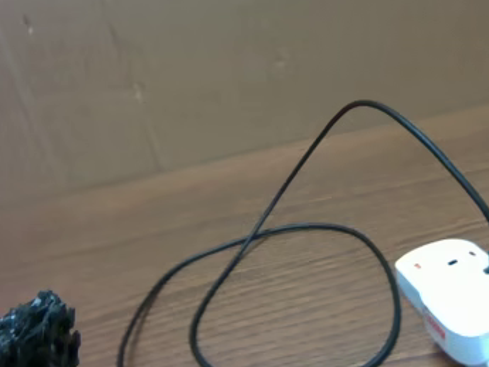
Prompt: How deep is the socket at x=467, y=305 relative to the fingertips, in the gripper's pointing direction, in centimetres? Use a full sentence.
Response: In the gripper's forward direction, the gap from the tips to the socket at x=467, y=305 measures 12.7 centimeters.

Prompt: Which side of the fingers is the socket at x=467, y=305 on, and how far over, in centimetres? Use a full sentence.
Response: The arm's lateral step to align the jaws with the socket at x=467, y=305 is 9.0 centimeters right.

